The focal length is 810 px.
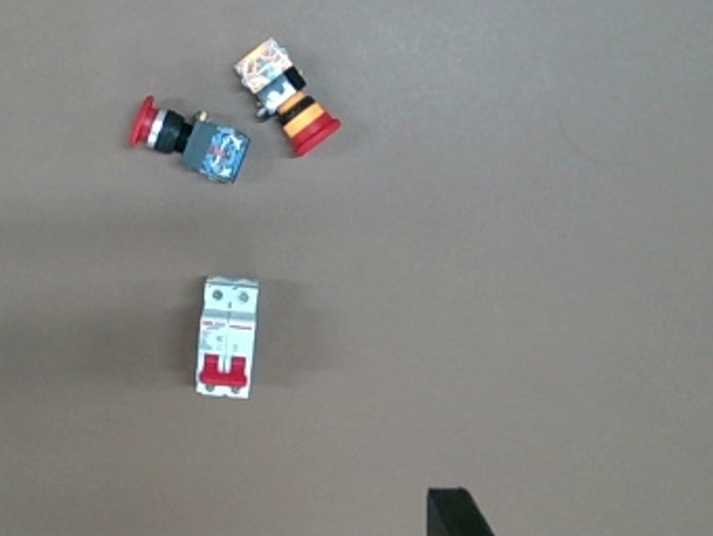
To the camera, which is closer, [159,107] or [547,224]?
[159,107]

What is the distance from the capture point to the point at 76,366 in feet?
1.885

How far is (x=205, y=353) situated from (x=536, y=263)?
24.6cm

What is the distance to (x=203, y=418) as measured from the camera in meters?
0.593

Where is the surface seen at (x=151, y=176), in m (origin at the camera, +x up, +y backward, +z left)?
(0.065, -0.556, 0.145)

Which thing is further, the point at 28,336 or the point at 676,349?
the point at 676,349

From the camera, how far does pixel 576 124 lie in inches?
23.00

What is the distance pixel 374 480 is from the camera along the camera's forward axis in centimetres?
61.7

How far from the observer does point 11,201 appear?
547mm

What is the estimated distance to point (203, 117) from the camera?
1.809ft

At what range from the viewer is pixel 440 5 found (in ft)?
1.830

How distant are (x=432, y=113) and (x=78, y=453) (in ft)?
1.175

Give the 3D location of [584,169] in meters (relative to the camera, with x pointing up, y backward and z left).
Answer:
(0.070, -0.591, -0.158)

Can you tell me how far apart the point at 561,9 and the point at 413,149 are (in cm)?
13.9

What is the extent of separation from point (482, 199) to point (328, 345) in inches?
5.96

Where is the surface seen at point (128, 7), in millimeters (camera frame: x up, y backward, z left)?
(180, -532, 157)

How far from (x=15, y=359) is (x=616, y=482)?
452 millimetres

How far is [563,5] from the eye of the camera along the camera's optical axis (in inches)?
22.35

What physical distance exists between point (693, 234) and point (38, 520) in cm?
52.3

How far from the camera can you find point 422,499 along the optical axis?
624mm
